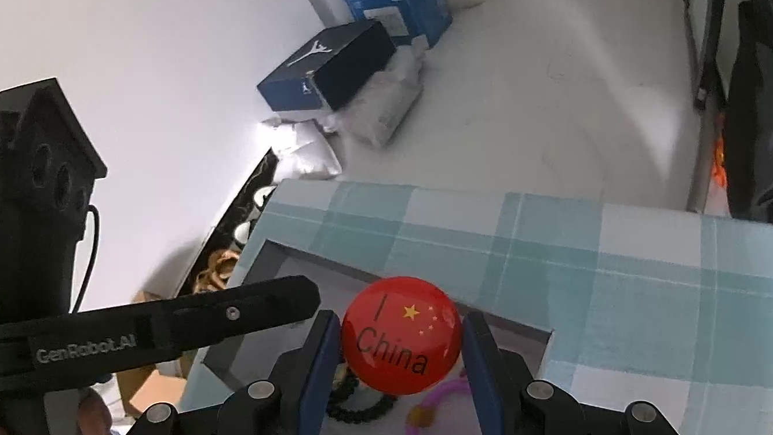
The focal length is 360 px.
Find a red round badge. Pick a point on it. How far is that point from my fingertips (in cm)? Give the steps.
Where the fingertips would meet: pixel (404, 326), depth ~ 12.9 cm
Red round badge: pixel (400, 329), depth ~ 11.3 cm
Ahead = object depth - fingertip depth = 11.3 - 12.9 = -1.6 cm
Right of the fingertips ~ -0.2 cm
Down from the fingertips ~ -0.3 cm
Distance = sqrt(ahead**2 + right**2 + down**2) = sqrt((-1.6)**2 + (-0.2)**2 + (-0.3)**2) = 1.6 cm
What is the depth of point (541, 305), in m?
0.20
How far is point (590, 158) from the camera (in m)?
0.72
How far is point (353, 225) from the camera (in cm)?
28.0
